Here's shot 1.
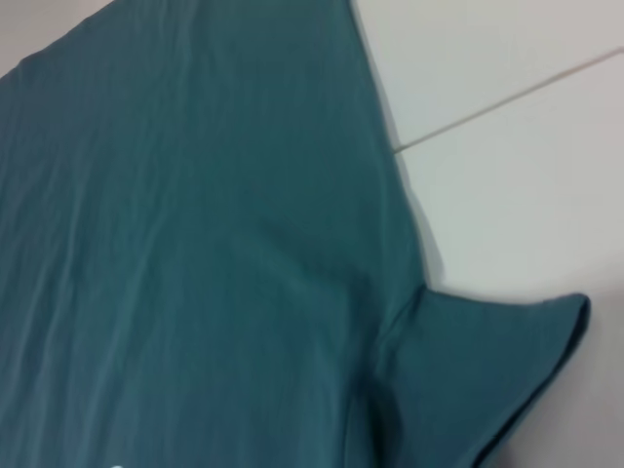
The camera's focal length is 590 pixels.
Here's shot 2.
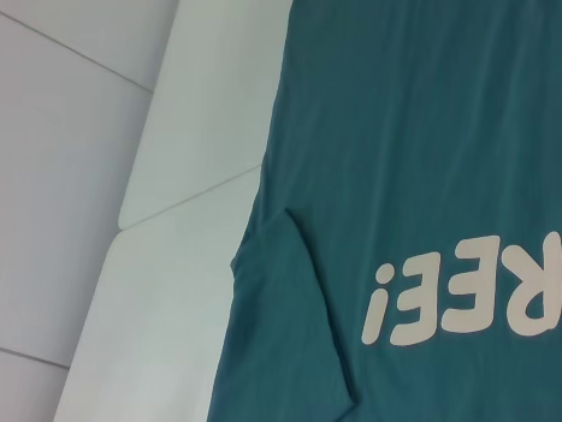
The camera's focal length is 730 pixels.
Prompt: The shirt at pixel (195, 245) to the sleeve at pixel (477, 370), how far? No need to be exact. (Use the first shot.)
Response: Approx. 0.19 metres

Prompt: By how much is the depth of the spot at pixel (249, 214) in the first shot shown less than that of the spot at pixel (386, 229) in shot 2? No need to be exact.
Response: 0.11 metres

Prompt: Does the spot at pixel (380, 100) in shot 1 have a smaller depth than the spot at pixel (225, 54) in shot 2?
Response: Yes

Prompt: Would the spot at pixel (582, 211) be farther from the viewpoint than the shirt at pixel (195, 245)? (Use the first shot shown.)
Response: No

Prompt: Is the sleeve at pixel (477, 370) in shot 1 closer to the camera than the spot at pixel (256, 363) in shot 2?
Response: Yes

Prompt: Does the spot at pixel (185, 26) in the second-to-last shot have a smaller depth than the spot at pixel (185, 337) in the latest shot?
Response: Yes

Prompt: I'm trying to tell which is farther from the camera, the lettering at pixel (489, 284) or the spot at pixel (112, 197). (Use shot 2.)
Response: The spot at pixel (112, 197)

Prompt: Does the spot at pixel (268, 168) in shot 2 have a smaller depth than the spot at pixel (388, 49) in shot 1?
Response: No

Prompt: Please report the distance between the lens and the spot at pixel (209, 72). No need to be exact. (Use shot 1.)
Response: Approx. 0.44 metres

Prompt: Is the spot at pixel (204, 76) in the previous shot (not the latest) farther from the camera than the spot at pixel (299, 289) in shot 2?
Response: No

